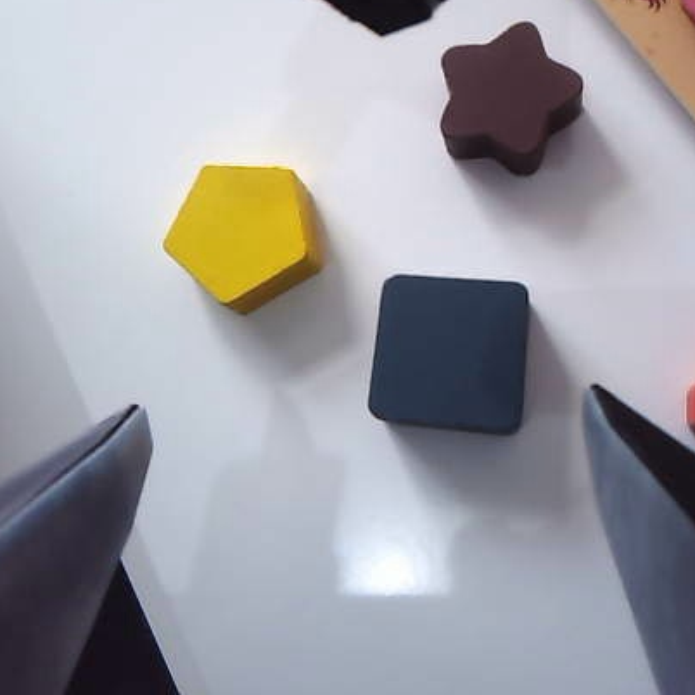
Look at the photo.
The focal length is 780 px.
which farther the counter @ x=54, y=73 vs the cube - The counter.
